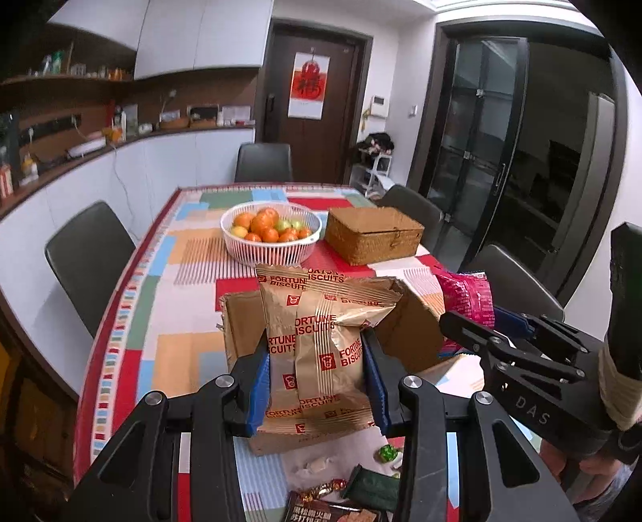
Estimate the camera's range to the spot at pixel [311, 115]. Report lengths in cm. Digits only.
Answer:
205.4
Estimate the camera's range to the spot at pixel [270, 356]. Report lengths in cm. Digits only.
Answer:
9.8
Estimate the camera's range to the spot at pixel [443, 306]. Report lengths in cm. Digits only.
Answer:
53.2
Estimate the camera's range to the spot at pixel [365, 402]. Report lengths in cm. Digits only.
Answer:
9.8
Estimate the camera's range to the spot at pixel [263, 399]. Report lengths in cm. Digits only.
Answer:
8.3
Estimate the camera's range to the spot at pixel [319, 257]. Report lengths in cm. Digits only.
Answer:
62.8
